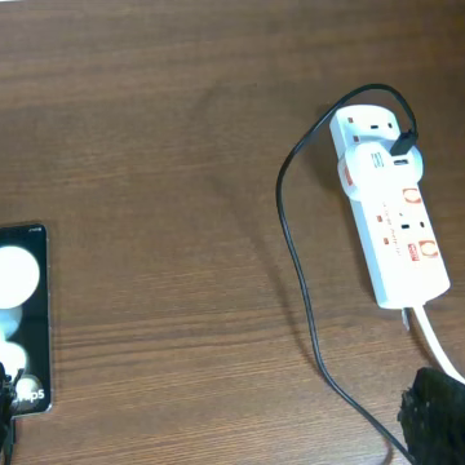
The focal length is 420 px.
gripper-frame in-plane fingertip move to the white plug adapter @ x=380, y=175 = 15 cm to the right, 4 cm down
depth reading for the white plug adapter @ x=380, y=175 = 38 cm
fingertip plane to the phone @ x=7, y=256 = 27 cm
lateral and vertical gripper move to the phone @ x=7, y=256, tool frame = 19 cm to the left, 11 cm down
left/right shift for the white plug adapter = 15 cm to the right
